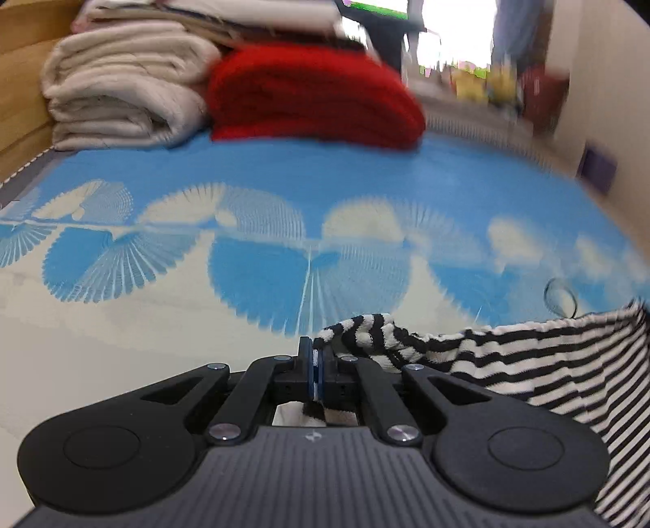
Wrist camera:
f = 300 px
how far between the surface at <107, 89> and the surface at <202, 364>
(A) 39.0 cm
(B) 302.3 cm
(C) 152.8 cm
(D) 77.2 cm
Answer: (D) 77.2 cm
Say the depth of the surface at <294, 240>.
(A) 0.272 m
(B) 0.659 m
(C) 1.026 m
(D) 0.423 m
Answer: (D) 0.423 m
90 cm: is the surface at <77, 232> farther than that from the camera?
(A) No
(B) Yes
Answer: (A) No
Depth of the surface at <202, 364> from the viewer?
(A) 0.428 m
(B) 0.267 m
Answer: (B) 0.267 m
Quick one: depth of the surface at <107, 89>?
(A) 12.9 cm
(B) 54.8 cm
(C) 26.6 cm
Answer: (B) 54.8 cm
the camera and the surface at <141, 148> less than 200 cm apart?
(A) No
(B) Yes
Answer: (B) Yes
